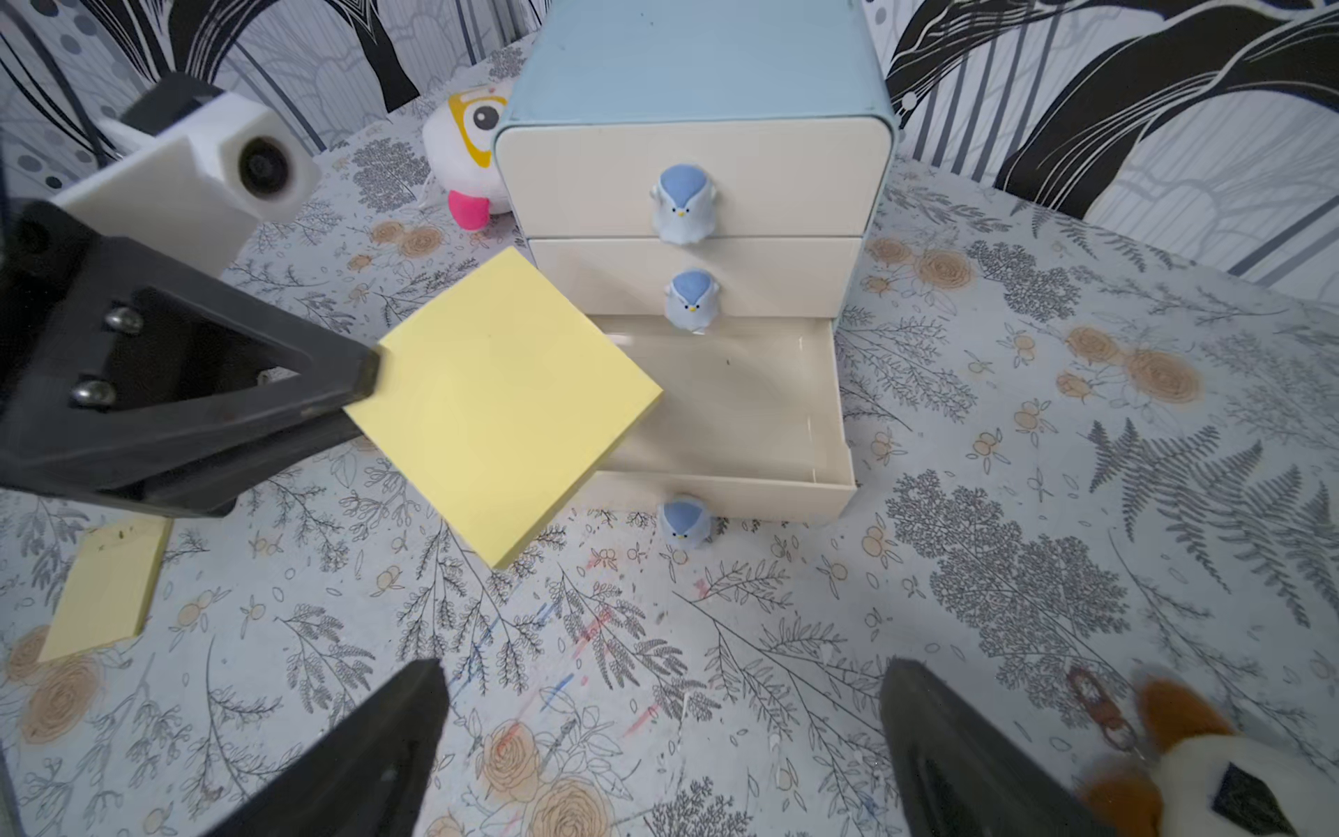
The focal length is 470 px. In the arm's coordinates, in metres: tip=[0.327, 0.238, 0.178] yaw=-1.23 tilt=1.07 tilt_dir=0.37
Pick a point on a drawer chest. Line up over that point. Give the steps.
Drawer chest: at (695, 72)
Where the gripper would land: (683, 732)
Gap right in the image ≈ 0.012 m
Gap up in the image ≈ 0.221 m
Image right, in the arm's axes = (cos(yaw), sin(yaw)) = (cos(-1.23), sin(-1.23)) = (0.334, -0.942)
Image up, in the arm's axes = (-sin(yaw), cos(yaw)) = (0.942, 0.334)
Move = gap right · image right + gap up · image up = 0.012 · (0.334, -0.942) + 0.221 · (0.942, 0.334) = (0.212, 0.063) m
New position = tip + move = (0.327, 0.238) + (0.212, 0.063) = (0.539, 0.301) m
Length of the move = √(0.212² + 0.063²) = 0.221 m
Lined up before moving (within 0.02 m)? 0.221 ≥ 0.02, so no
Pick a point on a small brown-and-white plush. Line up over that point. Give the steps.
Small brown-and-white plush: at (1195, 761)
Where the gripper would land: (683, 732)
Gap right in the image ≈ 0.207 m
Gap up in the image ≈ -0.009 m
Image right, in the arm's axes = (cos(yaw), sin(yaw)) = (cos(-1.23), sin(-1.23)) = (0.334, -0.942)
Image up, in the arm's axes = (-sin(yaw), cos(yaw)) = (0.942, 0.334)
Move = gap right · image right + gap up · image up = 0.207 · (0.334, -0.942) + (-0.009) · (0.942, 0.334) = (0.061, -0.198) m
New position = tip + move = (0.327, 0.238) + (0.061, -0.198) = (0.388, 0.040) m
Length of the move = √(0.061² + (-0.198)²) = 0.207 m
Lined up before moving (within 0.02 m)? 0.207 ≥ 0.02, so no
